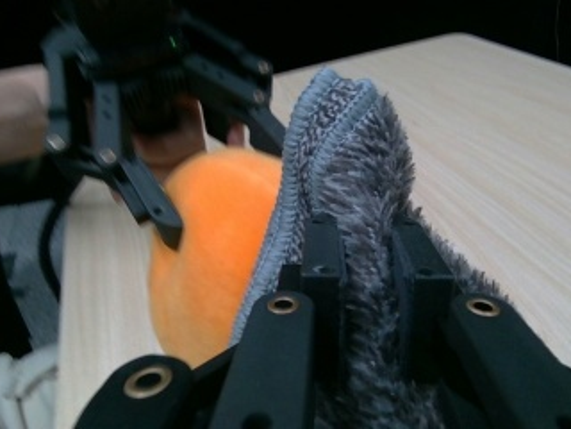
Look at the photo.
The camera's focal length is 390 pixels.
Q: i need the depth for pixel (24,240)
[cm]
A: Around 143.9 centimeters.
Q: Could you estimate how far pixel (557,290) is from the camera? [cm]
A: Close to 22.0 centimeters.
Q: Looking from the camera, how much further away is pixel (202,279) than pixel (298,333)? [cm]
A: 6.5 centimeters farther.
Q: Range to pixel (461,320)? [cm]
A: Pixel (461,320) sits about 6.2 centimeters away.
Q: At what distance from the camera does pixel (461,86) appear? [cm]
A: Somewhere near 45.7 centimeters.
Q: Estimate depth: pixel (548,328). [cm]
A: Maybe 20.3 centimeters.
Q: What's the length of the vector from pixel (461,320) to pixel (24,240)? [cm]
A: Best guess: 167.1 centimeters.
